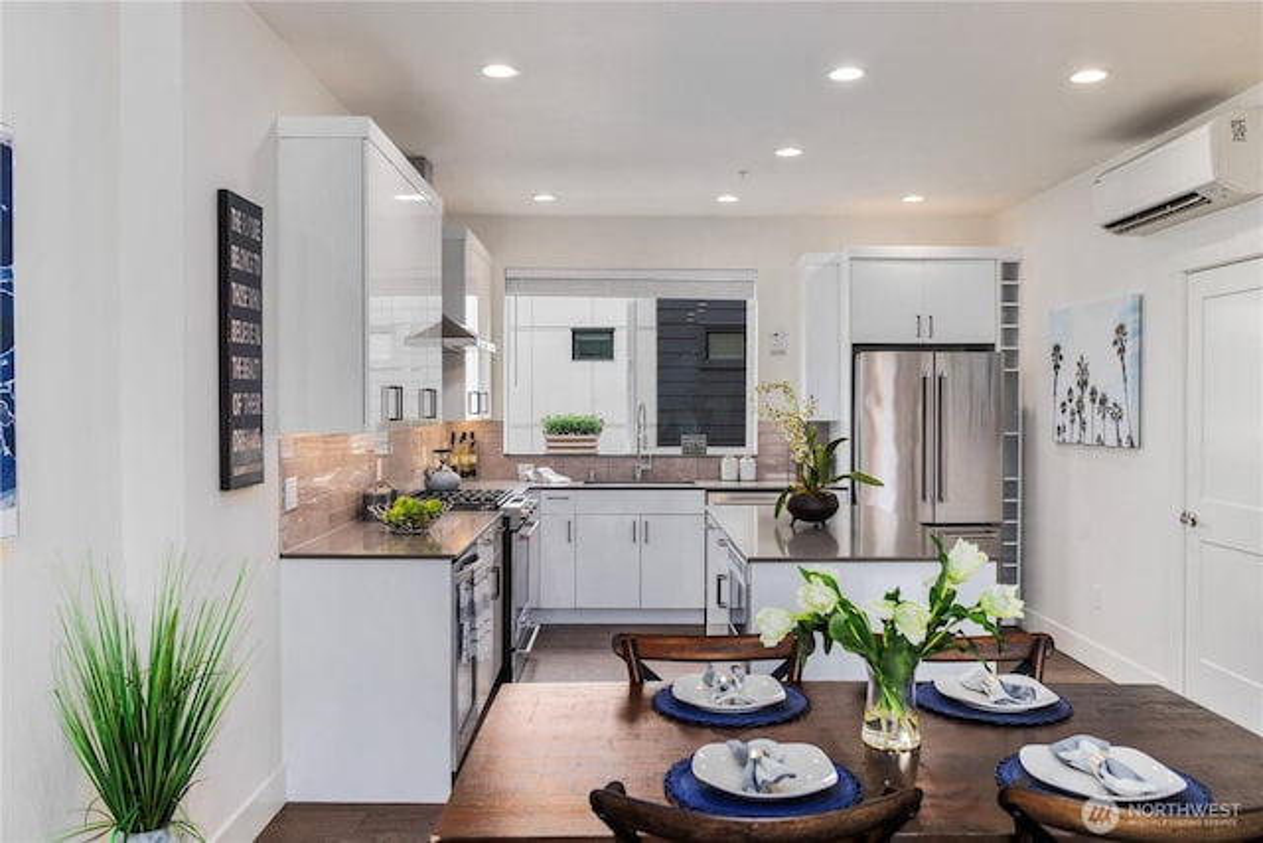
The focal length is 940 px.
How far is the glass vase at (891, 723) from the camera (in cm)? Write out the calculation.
Endpoints: (870, 670), (870, 748)
Actual size ≈ 14.6 cm
Size in pixels = 748 − 670 = 78 px
Depth = focal length × actual size ÷ size in pixels = 940 × 14.6 ÷ 78 = 175.9 cm
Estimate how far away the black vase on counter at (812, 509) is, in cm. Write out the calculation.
Endpoints: (785, 508), (839, 507)
Actual size ≈ 22.8 cm
Size in pixels = √((839 − 785)² + (508 − 507)²) = 54 px
Depth = focal length × actual size ÷ size in pixels = 940 × 22.8 ÷ 54 = 396.9 cm
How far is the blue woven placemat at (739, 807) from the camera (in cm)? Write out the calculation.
Endpoints: (664, 785), (862, 795)
Actual size ≈ 32.2 cm
Size in pixels = √((862 − 664)² + (795 − 785)²) = 198 px
Depth = focal length × actual size ÷ size in pixels = 940 × 32.2 ÷ 198 = 152.9 cm
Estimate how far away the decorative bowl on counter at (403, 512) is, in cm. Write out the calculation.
Endpoints: (369, 508), (446, 508)
Actual size ≈ 31.4 cm
Size in pixels = 446 − 369 = 77 px
Depth = focal length × actual size ÷ size in pixels = 940 × 31.4 ÷ 77 = 383.3 cm
